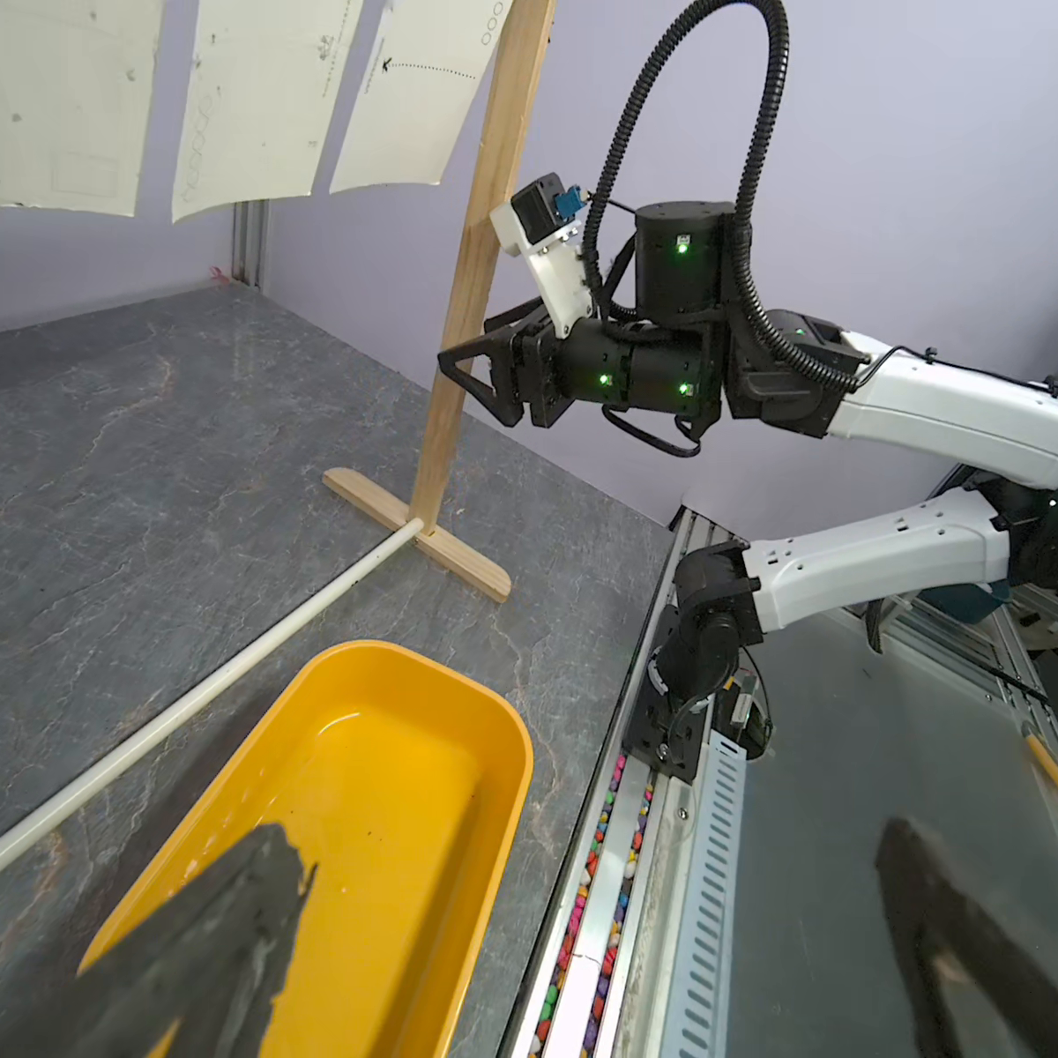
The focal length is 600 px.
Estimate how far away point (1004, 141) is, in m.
0.573
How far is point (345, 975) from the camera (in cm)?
33.2
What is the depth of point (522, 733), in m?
0.413
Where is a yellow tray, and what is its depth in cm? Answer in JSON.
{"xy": [383, 762], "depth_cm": 42.7}
